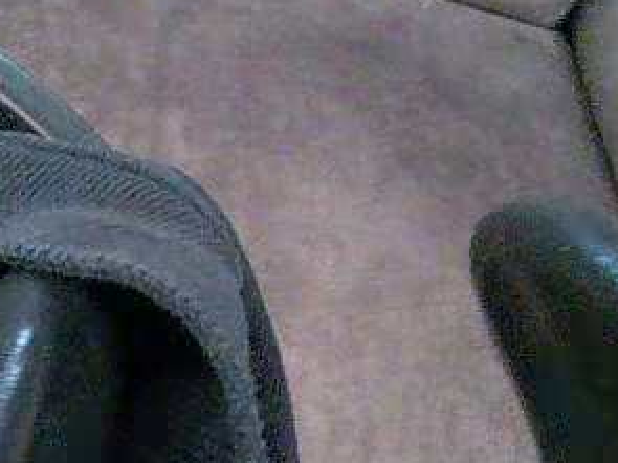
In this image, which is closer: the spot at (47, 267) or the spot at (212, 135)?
the spot at (47, 267)

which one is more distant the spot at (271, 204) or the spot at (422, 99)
the spot at (422, 99)

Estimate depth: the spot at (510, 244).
10.1 centimetres

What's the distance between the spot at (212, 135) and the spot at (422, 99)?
19.1 centimetres

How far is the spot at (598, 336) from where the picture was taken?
8.1 centimetres

